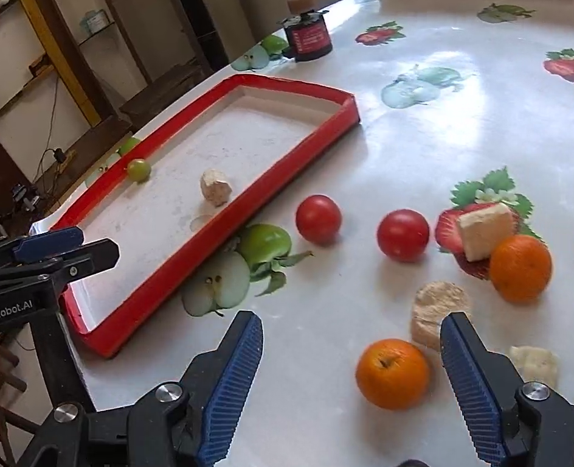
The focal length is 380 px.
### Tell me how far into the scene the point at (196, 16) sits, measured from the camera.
~175 cm.

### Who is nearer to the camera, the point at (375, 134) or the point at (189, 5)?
The point at (375, 134).

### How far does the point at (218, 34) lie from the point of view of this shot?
~183 cm.

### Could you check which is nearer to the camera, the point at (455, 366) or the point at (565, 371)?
The point at (455, 366).

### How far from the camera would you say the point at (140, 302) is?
~25 cm.

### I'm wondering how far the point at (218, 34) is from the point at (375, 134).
~188 cm.

